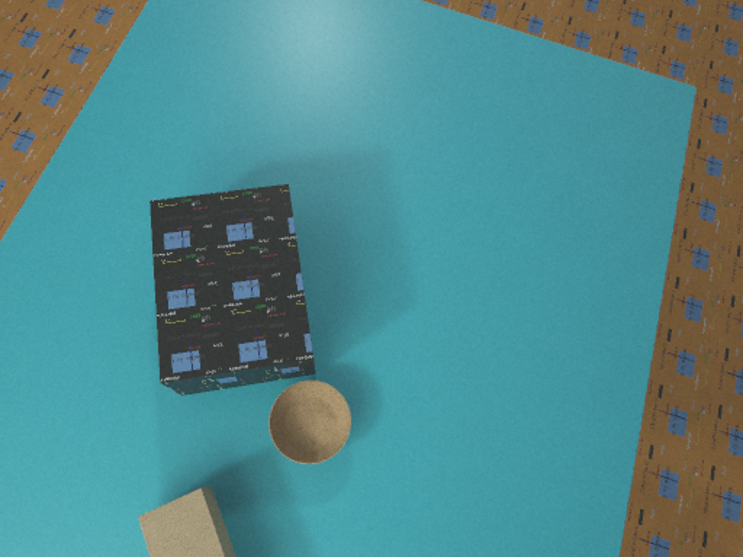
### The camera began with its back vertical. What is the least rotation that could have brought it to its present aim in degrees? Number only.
70

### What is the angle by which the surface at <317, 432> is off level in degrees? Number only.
0

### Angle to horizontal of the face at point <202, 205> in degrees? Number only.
0

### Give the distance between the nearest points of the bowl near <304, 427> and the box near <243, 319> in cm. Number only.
1.3

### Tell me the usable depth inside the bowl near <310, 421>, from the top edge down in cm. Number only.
3.0

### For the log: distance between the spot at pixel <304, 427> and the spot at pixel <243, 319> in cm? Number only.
18.7

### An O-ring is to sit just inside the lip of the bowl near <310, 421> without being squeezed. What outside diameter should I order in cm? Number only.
11.1

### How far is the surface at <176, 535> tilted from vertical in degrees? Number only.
90

